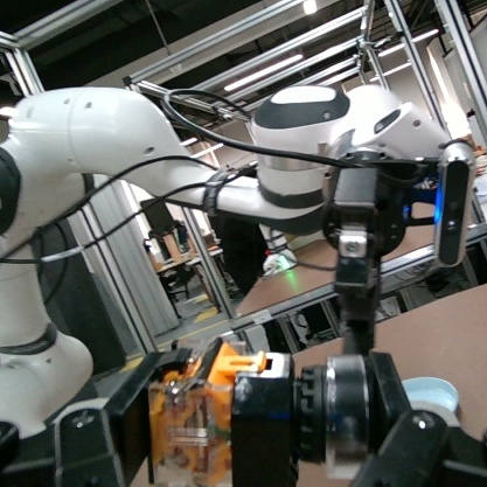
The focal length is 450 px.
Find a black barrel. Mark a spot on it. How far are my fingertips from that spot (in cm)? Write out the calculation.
Where the fingertips would meet: pixel (272, 373), depth ≈ 16.4 cm
Black barrel: pixel (264, 423), depth ≈ 12.5 cm
Forward = object depth − fingertip depth = 12.5 − 16.4 = -3.9 cm
Right of the fingertips ≈ 0.0 cm
Down from the fingertips ≈ 0.0 cm
Distance = √(forward² + right² + down²) = √((-3.9)² + 0.0² + 0.0²) = 3.9 cm
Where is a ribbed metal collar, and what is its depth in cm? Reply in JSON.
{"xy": [343, 416], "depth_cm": 12.9}
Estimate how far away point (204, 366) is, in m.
0.135
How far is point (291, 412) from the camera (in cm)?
12.9
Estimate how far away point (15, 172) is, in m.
0.522
